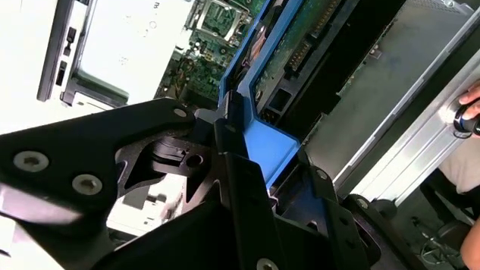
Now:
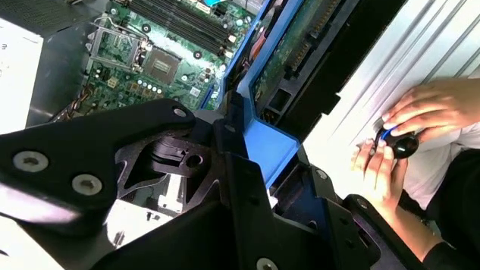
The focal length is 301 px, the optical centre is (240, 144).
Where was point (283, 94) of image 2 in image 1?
moved
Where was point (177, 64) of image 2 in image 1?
hidden
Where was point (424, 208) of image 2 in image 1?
[467, 192]
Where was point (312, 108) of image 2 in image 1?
moved
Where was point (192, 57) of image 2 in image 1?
hidden
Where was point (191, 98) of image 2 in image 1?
hidden
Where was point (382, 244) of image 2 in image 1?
on the gripper
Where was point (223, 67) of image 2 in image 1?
hidden
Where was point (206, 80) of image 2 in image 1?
hidden
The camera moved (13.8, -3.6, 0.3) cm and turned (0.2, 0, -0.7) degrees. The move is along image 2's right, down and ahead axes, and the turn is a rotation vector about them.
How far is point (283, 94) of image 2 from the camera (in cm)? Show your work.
In image 1: it moved, so can't triangulate
Depth by eye ≈ 13.6 cm
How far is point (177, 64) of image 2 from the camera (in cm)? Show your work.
In image 1: hidden, so can't triangulate
Depth by eye ≈ 41.6 cm
